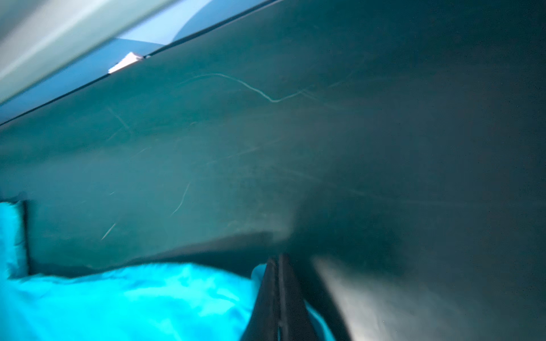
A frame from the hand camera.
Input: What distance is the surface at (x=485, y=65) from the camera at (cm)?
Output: Looking through the camera, the surface at (x=485, y=65) is about 7 cm away.
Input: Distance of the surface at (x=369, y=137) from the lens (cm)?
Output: The distance between the lens and the surface at (x=369, y=137) is 9 cm.
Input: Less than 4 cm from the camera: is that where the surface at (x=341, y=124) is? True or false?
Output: False
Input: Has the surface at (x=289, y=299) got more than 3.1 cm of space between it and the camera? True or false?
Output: True
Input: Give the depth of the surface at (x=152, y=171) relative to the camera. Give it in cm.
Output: The surface at (x=152, y=171) is at a depth of 15 cm.
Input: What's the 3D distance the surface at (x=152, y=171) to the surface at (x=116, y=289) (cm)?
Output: The surface at (x=152, y=171) and the surface at (x=116, y=289) sit about 9 cm from each other.
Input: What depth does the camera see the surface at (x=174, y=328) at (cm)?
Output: The surface at (x=174, y=328) sits 13 cm from the camera.
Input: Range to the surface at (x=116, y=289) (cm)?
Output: The camera depth at the surface at (x=116, y=289) is 15 cm.
